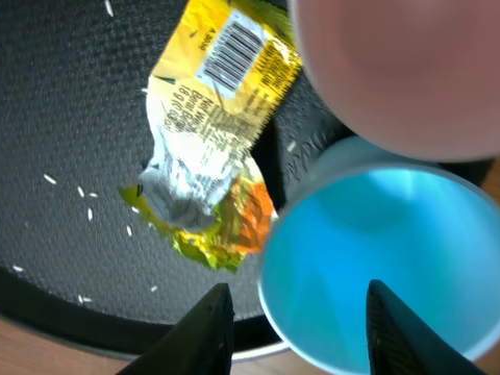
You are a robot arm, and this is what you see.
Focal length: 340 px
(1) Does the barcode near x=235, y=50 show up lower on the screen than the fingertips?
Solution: no
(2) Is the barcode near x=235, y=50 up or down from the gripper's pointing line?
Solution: up
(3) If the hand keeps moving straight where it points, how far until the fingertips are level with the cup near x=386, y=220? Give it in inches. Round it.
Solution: 3
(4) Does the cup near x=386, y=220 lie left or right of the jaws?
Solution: right
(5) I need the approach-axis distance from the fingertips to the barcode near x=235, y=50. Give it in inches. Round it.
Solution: 3
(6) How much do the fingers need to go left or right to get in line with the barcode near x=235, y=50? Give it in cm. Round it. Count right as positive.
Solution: -3
